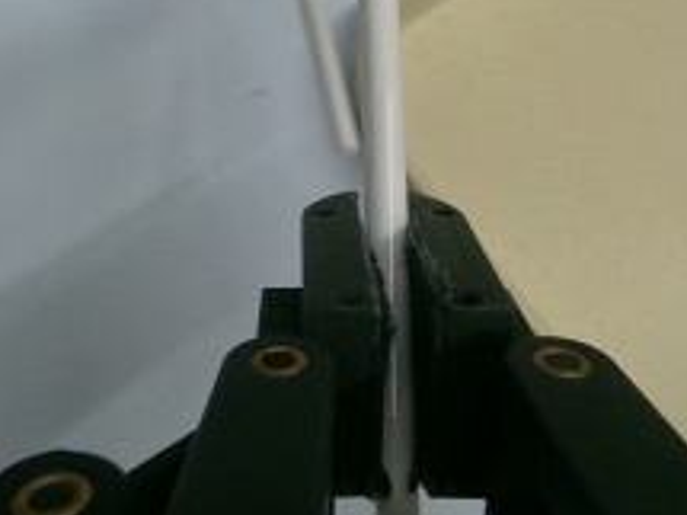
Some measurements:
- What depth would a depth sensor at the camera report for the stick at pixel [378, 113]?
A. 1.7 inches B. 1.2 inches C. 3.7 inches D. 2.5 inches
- C
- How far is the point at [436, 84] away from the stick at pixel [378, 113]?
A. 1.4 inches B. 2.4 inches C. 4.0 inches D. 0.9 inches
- C
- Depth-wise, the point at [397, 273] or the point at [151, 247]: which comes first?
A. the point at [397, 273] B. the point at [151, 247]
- A
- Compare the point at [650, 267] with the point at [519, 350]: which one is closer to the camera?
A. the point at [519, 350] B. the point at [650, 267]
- A
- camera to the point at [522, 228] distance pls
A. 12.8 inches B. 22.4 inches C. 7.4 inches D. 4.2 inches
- C
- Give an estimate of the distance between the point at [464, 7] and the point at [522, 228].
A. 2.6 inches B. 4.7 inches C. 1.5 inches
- A
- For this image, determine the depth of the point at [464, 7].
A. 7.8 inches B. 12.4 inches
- A
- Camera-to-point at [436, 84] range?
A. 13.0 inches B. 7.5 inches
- B
